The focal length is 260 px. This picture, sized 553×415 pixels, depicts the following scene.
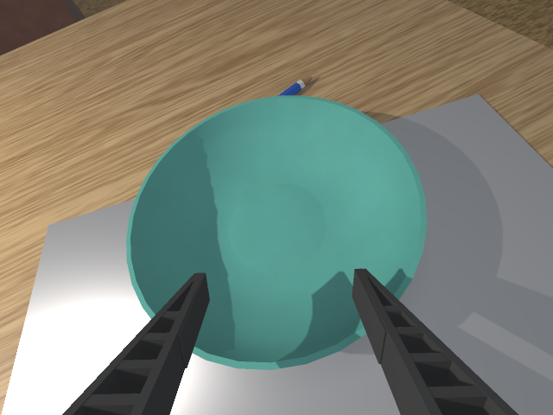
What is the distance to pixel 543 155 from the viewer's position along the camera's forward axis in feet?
0.656

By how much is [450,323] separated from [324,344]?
8.8 centimetres

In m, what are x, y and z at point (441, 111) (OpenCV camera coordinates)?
(0.149, -0.087, 0.234)

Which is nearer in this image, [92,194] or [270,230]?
[270,230]

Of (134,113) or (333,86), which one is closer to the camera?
(333,86)

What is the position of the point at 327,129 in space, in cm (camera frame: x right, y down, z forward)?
(4.1, -6.3, 20.8)

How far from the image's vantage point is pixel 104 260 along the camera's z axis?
22.3cm

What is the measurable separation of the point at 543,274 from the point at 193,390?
231mm

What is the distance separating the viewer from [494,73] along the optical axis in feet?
0.812

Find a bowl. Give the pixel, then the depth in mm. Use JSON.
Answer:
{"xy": [277, 226], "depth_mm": 204}

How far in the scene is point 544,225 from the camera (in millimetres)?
174

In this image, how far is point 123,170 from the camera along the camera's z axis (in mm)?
275

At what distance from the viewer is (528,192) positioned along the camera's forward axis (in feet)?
0.610

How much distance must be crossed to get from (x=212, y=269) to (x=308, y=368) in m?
0.092

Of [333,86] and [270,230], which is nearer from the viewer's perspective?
[270,230]

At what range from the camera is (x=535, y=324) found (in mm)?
150

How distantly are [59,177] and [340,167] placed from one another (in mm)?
304

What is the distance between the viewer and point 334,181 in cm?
20.9
